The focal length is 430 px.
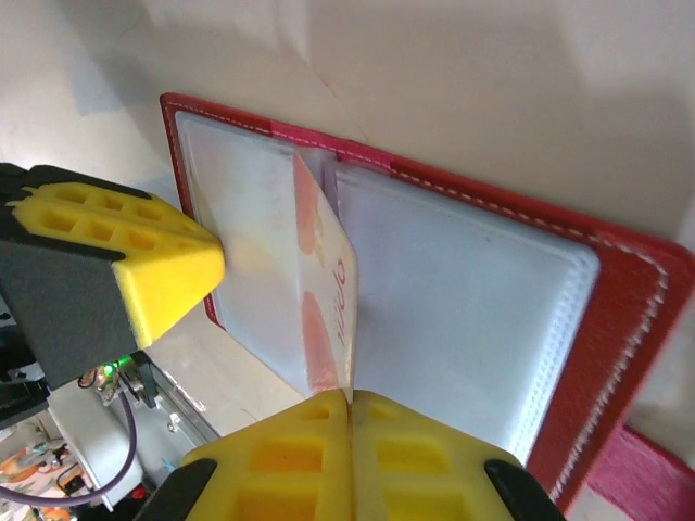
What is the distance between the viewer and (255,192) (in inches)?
4.99

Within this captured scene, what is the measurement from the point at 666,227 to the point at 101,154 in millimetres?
253

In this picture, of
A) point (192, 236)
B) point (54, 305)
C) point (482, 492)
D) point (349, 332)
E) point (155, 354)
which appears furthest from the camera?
point (155, 354)

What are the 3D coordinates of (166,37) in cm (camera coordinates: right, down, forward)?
(-5.9, -7.4, 14.0)

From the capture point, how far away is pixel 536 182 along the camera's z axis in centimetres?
7.6

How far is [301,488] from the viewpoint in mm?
58

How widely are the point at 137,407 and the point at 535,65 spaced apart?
0.538 m

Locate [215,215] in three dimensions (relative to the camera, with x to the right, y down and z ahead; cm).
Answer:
(-4.6, -1.6, 15.1)

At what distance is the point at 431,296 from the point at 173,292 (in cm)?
9.1

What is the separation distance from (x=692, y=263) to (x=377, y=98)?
64mm

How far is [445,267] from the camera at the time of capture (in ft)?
0.279

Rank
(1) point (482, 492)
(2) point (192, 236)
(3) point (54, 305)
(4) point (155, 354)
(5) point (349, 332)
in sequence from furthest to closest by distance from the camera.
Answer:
(4) point (155, 354)
(2) point (192, 236)
(3) point (54, 305)
(5) point (349, 332)
(1) point (482, 492)

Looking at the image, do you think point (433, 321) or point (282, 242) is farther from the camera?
point (282, 242)

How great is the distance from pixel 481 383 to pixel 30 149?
1.327 ft

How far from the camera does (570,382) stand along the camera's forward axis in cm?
8.0

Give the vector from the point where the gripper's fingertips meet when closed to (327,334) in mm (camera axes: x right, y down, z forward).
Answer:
(-6, -16, 6)

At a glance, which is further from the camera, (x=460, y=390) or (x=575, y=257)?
(x=460, y=390)

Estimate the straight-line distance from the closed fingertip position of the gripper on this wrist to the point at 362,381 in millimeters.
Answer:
27

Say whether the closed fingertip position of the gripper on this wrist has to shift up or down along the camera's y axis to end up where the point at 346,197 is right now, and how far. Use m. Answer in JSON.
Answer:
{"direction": "up", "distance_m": 0.048}

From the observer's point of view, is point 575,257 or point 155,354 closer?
point 575,257

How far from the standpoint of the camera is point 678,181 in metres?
0.062

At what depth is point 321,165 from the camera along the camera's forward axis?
0.105 meters

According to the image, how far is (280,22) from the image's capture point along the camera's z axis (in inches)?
4.04

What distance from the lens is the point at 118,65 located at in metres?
0.172

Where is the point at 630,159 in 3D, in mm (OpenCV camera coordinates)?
(44, -16, 65)

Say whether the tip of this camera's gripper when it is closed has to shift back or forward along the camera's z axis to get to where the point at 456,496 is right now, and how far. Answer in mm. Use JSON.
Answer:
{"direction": "back", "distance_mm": 36}

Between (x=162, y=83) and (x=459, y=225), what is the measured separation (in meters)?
0.129
